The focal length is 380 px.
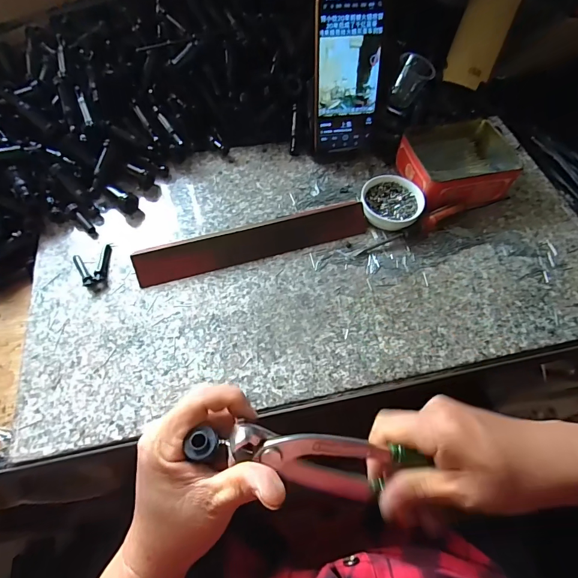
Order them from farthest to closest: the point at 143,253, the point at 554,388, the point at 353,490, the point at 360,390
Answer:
the point at 554,388 → the point at 143,253 → the point at 360,390 → the point at 353,490

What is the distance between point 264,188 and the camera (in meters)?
0.482

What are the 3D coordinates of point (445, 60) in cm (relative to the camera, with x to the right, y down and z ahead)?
(24.7, -36.1, 59.4)

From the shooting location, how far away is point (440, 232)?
0.451 metres

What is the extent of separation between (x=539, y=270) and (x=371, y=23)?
333 millimetres

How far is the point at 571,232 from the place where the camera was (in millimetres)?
460

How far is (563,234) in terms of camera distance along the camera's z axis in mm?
458

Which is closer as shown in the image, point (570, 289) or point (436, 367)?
point (436, 367)

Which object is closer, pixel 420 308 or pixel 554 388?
pixel 420 308

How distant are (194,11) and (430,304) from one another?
481 millimetres

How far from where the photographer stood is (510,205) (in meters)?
0.478

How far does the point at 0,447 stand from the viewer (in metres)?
0.339

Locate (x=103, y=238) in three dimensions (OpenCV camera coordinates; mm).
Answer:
(-215, -58, 437)

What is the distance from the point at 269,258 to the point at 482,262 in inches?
9.64

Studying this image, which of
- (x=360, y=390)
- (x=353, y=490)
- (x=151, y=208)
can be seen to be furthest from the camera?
(x=151, y=208)

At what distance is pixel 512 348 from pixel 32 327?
1.576 ft

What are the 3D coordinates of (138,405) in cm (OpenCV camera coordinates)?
(-13.5, 10.5, 33.7)

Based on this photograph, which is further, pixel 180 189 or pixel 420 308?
pixel 180 189

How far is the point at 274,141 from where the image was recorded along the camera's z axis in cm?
52.7

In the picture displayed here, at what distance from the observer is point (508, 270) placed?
42.7 centimetres

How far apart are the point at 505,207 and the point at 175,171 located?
0.426 meters

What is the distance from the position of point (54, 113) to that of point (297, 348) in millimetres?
413

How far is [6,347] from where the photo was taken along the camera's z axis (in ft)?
1.292
